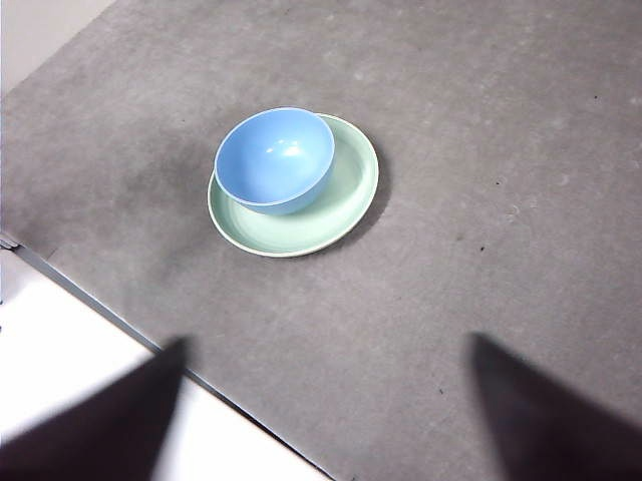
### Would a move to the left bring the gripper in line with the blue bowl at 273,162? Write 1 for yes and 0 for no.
1

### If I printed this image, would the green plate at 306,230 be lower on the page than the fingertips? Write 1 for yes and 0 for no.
0

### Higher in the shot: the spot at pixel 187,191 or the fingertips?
the spot at pixel 187,191

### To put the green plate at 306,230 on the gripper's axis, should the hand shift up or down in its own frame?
down

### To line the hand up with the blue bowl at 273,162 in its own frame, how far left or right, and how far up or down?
2.6 inches to the left; 1.5 inches down

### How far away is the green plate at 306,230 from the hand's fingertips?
~14.9 inches

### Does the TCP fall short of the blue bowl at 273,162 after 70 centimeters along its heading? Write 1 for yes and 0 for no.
0

